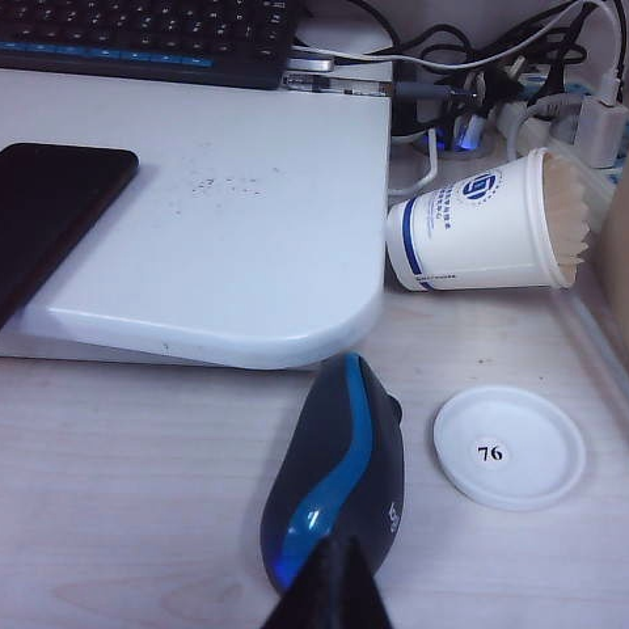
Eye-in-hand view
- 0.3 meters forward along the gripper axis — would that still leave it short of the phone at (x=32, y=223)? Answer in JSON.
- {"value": false}
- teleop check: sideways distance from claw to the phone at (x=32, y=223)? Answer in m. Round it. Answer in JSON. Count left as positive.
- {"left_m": 0.17}
